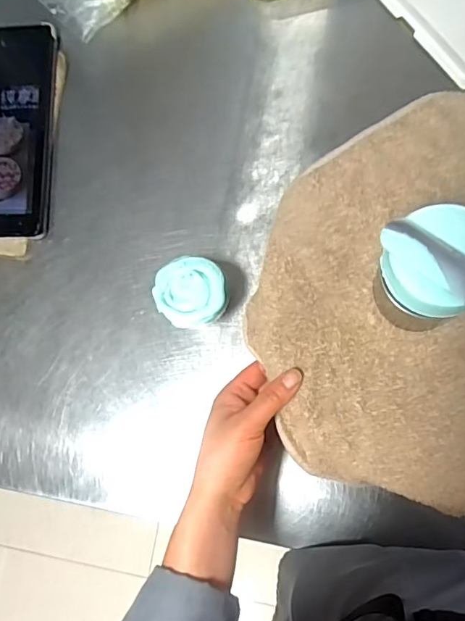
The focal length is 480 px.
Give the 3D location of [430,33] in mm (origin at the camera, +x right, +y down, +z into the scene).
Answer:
(204, -277, 514)

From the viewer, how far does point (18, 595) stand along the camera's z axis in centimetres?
130.4

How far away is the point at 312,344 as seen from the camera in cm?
35.2

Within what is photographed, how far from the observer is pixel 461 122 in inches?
14.31

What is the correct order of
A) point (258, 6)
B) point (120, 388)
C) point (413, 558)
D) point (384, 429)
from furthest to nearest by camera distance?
point (258, 6) → point (120, 388) → point (413, 558) → point (384, 429)

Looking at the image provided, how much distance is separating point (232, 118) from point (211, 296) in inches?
8.38

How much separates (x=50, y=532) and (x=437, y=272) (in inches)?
53.45

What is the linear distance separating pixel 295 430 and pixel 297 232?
14.8 centimetres

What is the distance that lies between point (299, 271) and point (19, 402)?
0.342m

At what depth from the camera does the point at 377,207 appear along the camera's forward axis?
363mm

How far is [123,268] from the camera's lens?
1.740 ft

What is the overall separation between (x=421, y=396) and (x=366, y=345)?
0.054 metres

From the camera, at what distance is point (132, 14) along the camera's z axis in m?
0.600

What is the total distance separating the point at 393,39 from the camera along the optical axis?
1.710ft

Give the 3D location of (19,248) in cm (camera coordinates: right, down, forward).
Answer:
(-22.5, -6.2, 55.2)

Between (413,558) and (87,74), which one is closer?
(413,558)

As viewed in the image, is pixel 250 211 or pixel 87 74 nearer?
pixel 250 211

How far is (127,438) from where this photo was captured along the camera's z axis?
1.610 feet

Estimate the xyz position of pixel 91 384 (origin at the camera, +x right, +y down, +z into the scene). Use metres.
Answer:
(-0.145, 0.080, 0.510)

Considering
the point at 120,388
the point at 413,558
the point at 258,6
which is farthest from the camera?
the point at 258,6

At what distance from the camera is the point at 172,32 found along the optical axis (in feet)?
1.941

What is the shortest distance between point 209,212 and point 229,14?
0.738ft
